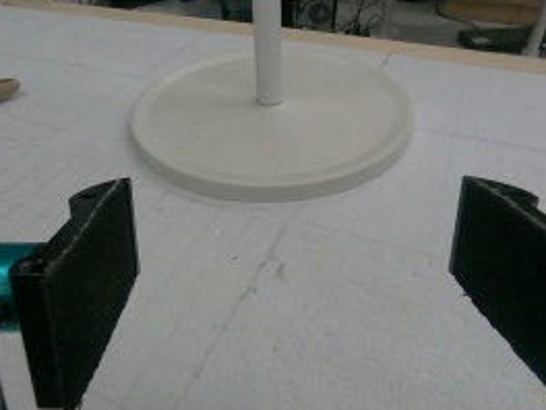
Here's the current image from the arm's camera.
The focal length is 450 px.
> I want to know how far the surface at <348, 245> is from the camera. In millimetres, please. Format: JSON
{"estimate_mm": 241}
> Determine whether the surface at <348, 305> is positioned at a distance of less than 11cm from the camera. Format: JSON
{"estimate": false}
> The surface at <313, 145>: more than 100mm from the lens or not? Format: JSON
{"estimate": true}
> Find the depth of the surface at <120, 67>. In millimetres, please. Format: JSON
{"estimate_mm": 425}
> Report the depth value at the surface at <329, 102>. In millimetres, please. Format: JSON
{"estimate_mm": 338}
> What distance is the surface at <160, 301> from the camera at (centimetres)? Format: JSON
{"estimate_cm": 21.3}
